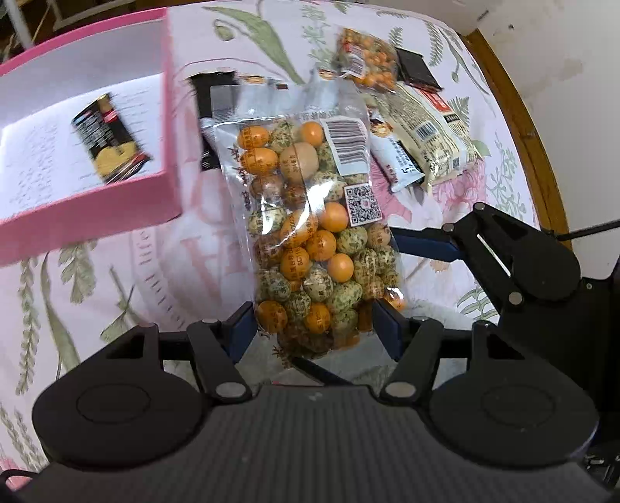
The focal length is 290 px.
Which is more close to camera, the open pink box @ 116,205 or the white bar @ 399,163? The open pink box
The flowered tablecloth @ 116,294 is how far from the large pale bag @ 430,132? 39.5 cm
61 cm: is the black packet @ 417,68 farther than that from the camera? Nope
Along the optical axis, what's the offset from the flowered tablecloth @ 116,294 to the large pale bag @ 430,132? 8.8 cm
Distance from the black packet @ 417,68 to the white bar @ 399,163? 18.8 cm
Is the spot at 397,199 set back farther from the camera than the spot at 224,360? Yep
